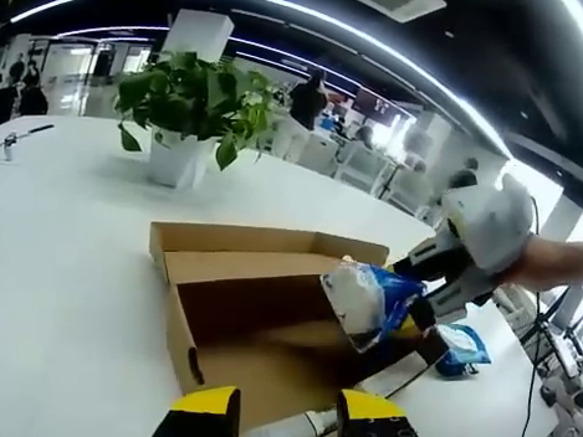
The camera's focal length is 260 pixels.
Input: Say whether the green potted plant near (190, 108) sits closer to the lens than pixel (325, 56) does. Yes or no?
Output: yes
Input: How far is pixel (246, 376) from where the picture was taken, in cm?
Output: Somewhere near 22.6 cm.
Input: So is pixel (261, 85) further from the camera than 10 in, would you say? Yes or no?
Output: yes
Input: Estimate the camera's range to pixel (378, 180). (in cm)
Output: About 283.5 cm.
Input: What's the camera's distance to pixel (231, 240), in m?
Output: Roughly 0.379 m.
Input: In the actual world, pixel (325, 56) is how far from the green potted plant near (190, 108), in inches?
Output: approx 232.6 in
